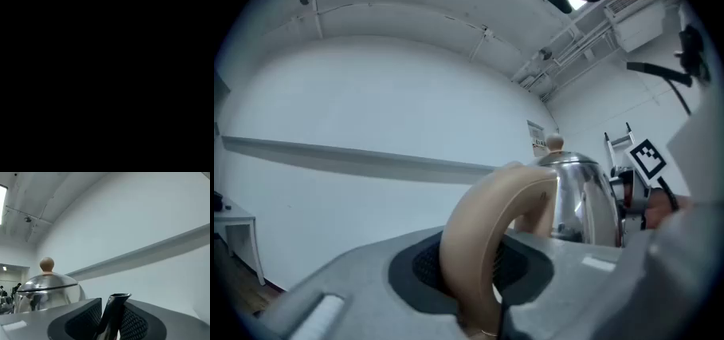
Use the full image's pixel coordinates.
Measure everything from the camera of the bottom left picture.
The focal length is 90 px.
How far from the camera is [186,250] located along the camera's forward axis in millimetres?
644

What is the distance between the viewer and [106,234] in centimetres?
103.5

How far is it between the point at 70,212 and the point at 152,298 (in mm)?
2116

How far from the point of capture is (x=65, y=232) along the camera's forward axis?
1.68 m

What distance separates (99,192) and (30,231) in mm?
2542

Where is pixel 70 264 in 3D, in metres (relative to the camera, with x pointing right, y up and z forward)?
(-0.573, -0.141, 1.386)

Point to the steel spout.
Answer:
[105, 332]

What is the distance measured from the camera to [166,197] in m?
0.67

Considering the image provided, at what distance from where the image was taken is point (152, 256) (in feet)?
2.76

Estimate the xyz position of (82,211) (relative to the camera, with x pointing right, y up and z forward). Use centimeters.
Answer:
(-40.5, 80.5, 145.1)

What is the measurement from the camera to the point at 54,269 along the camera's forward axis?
5.652 ft

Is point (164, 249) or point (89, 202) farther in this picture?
point (89, 202)

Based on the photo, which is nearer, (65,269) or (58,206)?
(65,269)

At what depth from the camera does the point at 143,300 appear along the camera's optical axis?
31.81 inches

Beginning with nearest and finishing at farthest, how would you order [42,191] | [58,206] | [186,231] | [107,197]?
[186,231], [107,197], [42,191], [58,206]

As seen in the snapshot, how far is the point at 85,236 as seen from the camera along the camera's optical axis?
1267 mm

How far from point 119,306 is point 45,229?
10.298 ft

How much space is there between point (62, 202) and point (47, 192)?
0.39m
